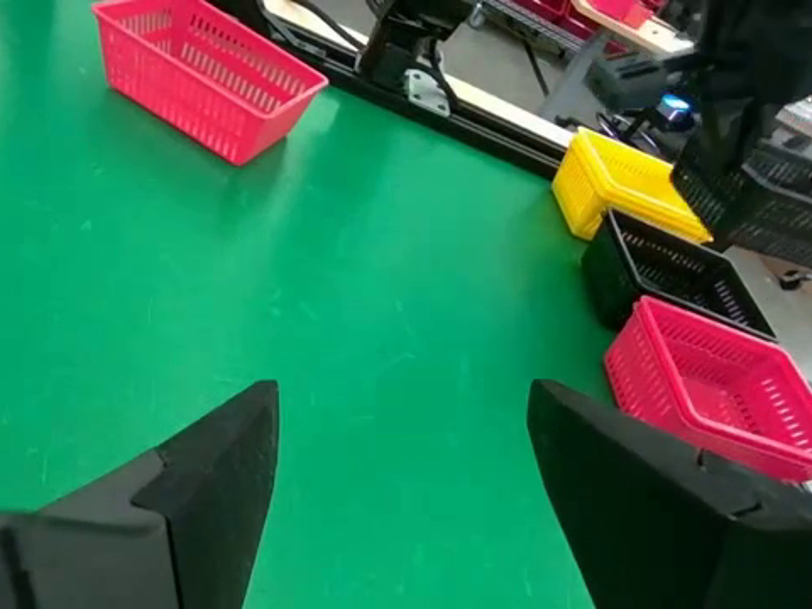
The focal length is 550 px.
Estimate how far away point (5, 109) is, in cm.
35.6
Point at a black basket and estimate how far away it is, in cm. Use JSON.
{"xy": [670, 271], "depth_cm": 53.3}
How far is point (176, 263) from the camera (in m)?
0.330
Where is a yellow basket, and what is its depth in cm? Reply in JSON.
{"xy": [591, 188], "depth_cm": 53.3}
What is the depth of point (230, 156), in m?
0.405
